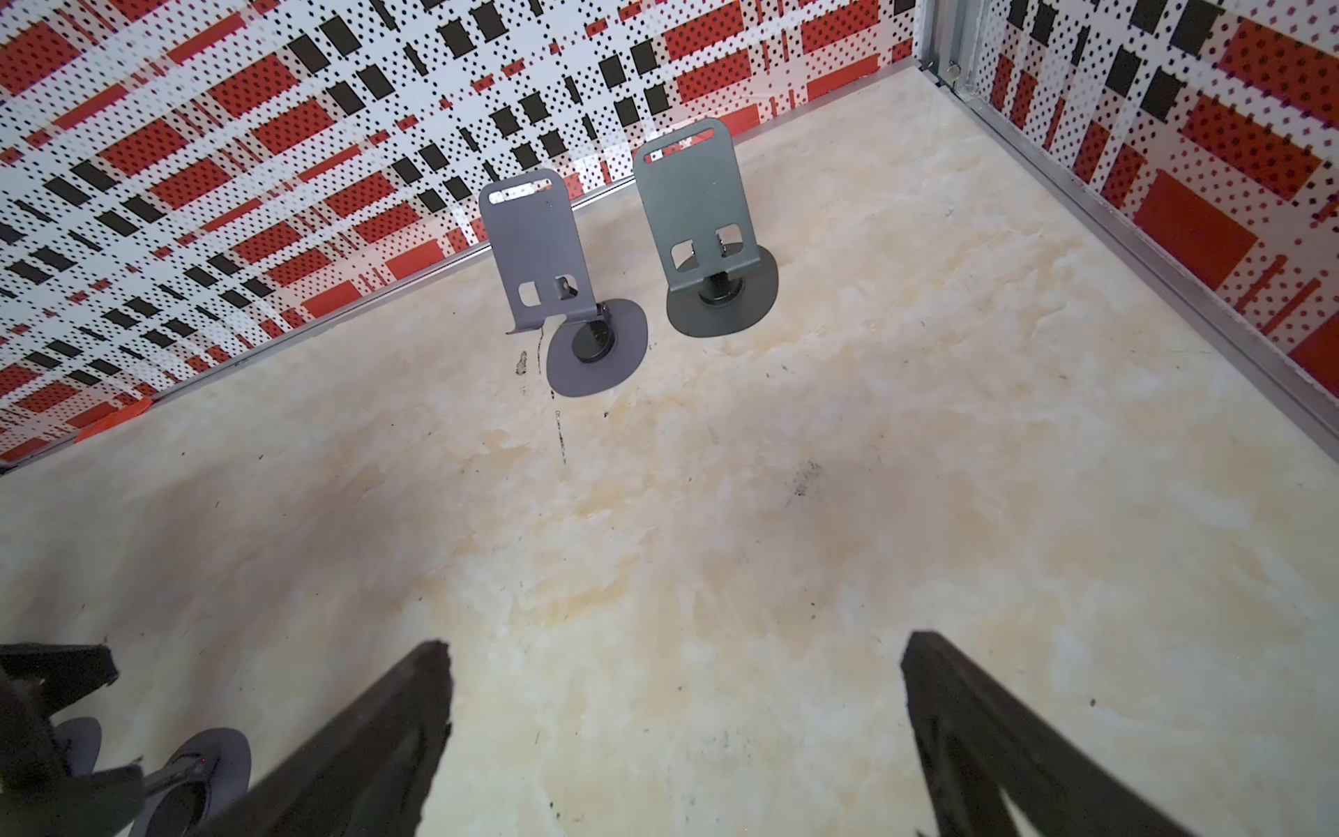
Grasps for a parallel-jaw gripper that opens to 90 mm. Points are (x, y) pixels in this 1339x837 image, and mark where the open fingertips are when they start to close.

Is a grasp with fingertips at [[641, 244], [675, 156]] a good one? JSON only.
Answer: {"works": false, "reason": "slips"}

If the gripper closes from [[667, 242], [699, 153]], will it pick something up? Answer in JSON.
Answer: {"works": true}

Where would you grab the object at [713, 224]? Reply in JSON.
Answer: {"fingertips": [[623, 216], [768, 175]]}

